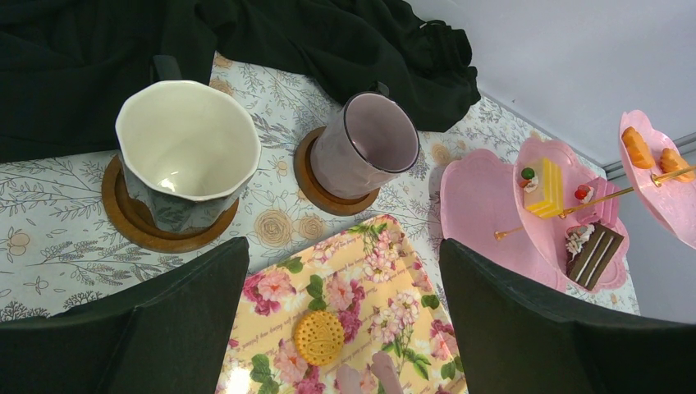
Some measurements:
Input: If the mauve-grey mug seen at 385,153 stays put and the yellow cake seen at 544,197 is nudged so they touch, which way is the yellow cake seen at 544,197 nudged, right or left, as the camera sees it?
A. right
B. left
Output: B
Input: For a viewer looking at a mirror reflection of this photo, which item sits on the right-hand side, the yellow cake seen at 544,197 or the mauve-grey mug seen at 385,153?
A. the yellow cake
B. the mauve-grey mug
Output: B
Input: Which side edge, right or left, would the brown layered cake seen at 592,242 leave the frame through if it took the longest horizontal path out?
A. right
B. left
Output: B
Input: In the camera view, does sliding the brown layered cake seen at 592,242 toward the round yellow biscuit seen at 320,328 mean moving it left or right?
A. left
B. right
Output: A
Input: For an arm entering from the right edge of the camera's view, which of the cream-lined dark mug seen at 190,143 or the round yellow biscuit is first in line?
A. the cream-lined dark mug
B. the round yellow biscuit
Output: B
